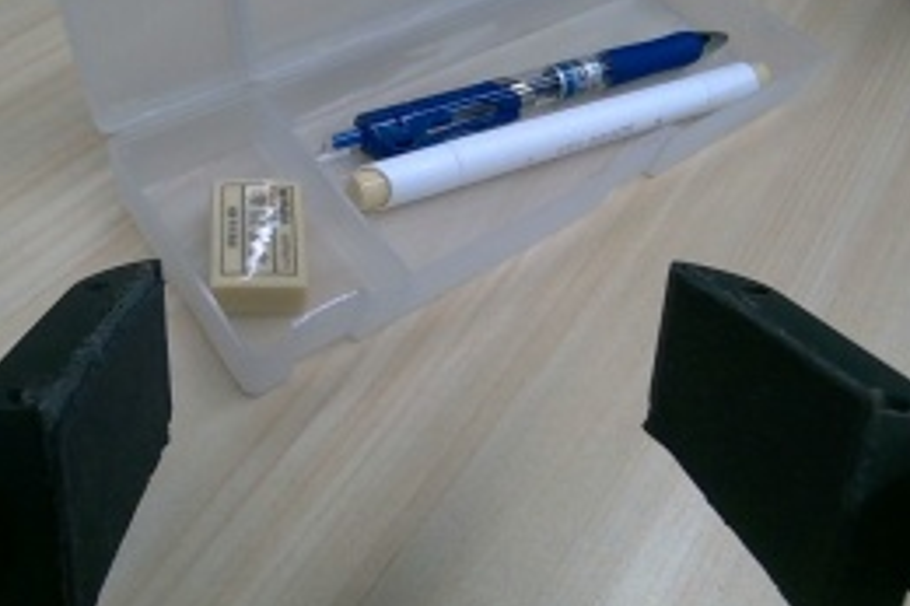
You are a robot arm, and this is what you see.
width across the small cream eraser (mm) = 22
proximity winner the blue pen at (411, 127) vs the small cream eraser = small cream eraser
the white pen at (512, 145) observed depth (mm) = 213
